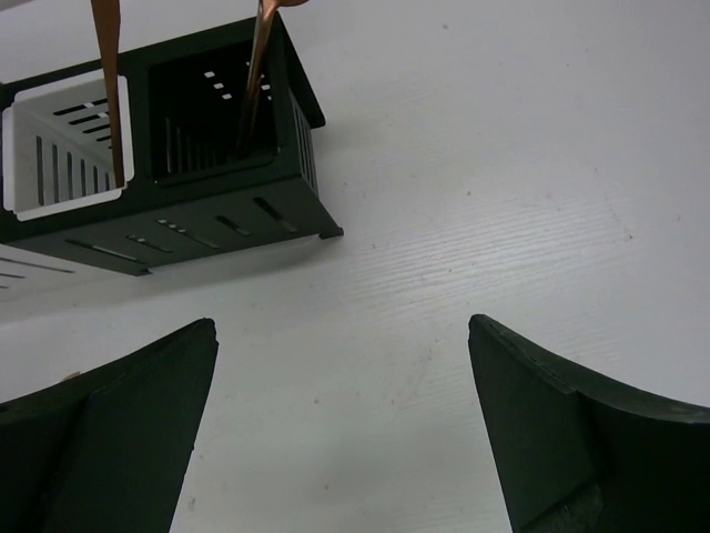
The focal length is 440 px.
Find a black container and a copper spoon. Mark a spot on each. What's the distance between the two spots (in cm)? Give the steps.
Black container: at (195, 202), depth ≈ 24.4 cm
Copper spoon: at (257, 52), depth ≈ 24.8 cm
Difference across the image ≈ 9.2 cm
Depth difference = 24.8 - 24.4 = 0.4 cm
Straight-line distance = sqrt(difference across the image^2 + depth difference^2) = sqrt(9.2^2 + 0.4^2) = 9.2 cm
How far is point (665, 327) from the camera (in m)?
0.31
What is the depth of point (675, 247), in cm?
32.2
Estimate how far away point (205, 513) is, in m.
0.34
